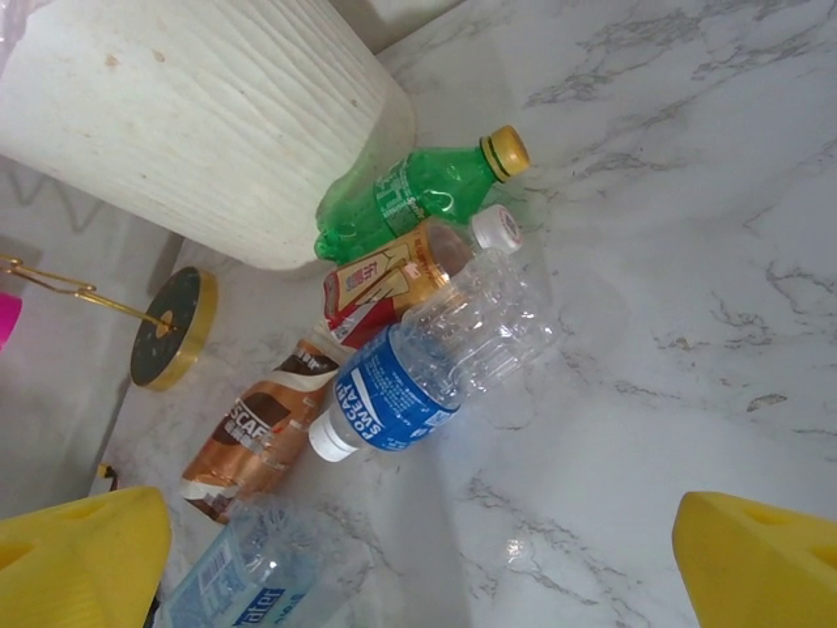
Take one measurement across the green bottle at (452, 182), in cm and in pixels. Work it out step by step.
Physical size ≈ 15.8 cm
Endpoints: (318, 227), (527, 157)
Size in pixels = √((527 - 318)² + (227 - 157)²) = 220 px
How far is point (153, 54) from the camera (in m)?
0.292
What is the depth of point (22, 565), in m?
0.064
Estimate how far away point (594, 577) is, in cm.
22.7
